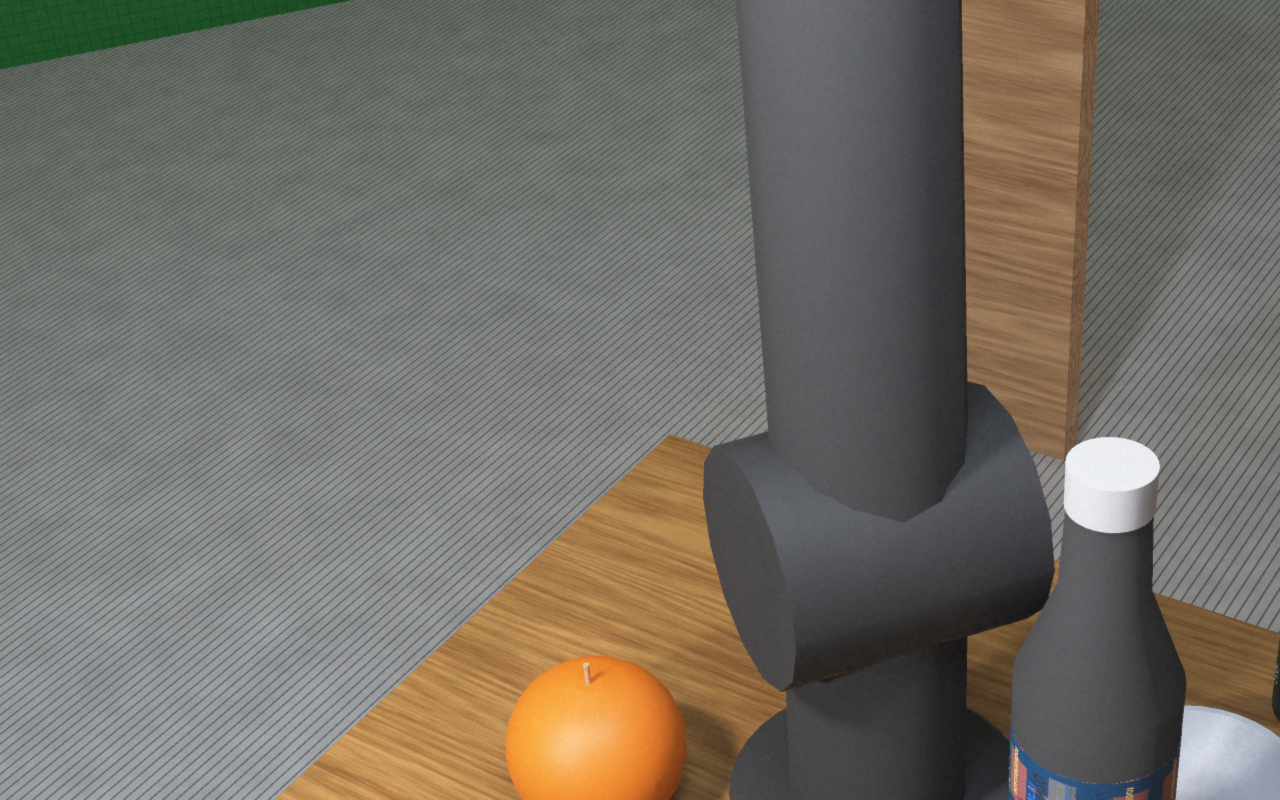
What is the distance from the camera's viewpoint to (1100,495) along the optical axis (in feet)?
2.114

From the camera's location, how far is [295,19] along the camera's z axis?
130.92 inches

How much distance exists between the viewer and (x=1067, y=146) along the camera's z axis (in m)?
1.938

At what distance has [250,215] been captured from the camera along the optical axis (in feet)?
9.062

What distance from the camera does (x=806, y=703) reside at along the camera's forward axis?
763 millimetres

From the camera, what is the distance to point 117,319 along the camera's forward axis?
255.7 cm

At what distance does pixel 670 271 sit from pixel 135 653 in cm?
87.3

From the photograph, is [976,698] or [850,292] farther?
[976,698]

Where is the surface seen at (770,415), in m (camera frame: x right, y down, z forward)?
(0.046, 0.006, 0.710)

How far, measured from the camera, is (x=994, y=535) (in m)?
0.705

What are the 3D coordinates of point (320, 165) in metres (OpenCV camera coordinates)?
(-0.460, -0.337, 2.872)

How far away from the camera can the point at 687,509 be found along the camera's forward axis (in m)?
1.033

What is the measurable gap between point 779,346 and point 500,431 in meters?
1.612

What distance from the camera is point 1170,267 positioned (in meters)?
2.453

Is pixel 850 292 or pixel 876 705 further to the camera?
pixel 876 705

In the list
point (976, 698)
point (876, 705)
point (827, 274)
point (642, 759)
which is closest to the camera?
point (827, 274)

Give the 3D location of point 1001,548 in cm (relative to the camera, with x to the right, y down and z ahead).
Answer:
(12.8, 5.3, 70.7)

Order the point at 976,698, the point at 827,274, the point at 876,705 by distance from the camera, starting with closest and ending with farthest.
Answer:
the point at 827,274, the point at 876,705, the point at 976,698

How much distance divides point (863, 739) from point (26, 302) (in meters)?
2.074

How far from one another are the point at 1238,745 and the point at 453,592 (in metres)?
1.279

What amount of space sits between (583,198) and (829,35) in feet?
6.987

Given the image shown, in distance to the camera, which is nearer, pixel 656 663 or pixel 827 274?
pixel 827 274

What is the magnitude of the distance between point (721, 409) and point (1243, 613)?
2.084 feet
